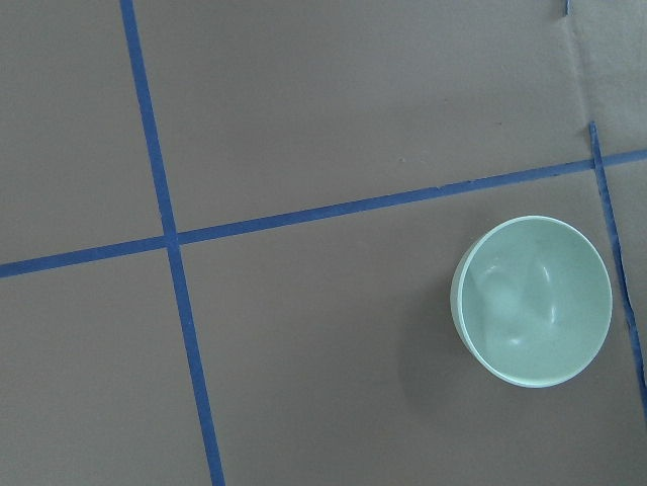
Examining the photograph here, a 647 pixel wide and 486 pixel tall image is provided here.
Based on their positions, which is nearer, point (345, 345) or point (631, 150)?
point (345, 345)

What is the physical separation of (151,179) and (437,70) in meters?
0.27

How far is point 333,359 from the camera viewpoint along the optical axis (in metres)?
0.40

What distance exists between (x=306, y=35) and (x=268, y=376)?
0.954ft

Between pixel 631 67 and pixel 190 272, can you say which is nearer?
pixel 190 272

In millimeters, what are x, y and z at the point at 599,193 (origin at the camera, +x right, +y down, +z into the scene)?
(264, -50, 449)

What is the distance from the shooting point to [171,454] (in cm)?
37.1

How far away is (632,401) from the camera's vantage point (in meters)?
0.45

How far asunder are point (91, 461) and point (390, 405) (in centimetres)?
24.2

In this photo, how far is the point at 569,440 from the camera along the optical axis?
0.43m

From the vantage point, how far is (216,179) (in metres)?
0.39

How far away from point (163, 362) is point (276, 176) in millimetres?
176

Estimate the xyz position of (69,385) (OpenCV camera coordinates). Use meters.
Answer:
(-0.196, 0.107, 0.361)

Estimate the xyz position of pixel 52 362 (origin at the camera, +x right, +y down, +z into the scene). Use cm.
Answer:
(-20.8, 9.0, 35.9)

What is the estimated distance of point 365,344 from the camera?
15.85 inches

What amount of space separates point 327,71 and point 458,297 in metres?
0.22

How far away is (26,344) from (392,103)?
35.6cm

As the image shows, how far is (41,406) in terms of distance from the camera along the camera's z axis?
0.36 m

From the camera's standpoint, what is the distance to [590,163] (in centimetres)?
44.9

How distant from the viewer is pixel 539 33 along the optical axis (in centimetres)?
44.6
